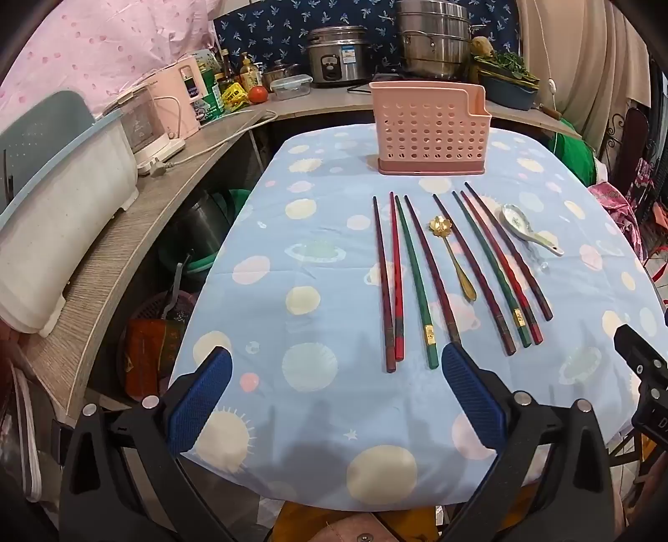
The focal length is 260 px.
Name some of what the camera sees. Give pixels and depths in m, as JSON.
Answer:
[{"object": "rice cooker", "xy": [338, 56], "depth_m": 0.674}, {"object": "wooden counter", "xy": [125, 249], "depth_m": 0.262}, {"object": "pink perforated utensil holder", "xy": [430, 129], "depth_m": 0.313}, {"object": "white ceramic spoon", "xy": [530, 232], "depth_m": 0.257}, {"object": "blue spotted tablecloth", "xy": [317, 292], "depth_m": 0.259}, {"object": "gold flower-headed spoon", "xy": [452, 259], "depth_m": 0.259}]

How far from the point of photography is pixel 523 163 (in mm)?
374

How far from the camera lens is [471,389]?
3.12 inches

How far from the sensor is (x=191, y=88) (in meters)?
0.530

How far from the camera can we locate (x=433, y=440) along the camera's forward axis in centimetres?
15.2

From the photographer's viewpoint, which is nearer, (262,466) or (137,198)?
(262,466)

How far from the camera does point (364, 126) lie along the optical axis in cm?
55.1

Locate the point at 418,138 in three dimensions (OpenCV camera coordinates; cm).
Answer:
(12.3, -19.5, 32.9)

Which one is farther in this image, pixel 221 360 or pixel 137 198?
pixel 137 198

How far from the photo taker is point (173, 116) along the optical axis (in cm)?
50.7

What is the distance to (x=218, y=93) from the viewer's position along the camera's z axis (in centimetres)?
65.2

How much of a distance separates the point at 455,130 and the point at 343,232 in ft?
0.759

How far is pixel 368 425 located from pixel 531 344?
0.165 m

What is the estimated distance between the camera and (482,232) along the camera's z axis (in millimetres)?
276

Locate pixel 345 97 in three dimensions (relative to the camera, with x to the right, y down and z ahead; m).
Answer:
(0.033, -0.531, 0.659)

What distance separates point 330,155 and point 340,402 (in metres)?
0.430

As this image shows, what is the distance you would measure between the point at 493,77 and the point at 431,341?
86.0cm

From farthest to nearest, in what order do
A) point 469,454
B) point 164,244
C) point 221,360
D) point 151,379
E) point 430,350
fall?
point 164,244, point 151,379, point 430,350, point 469,454, point 221,360
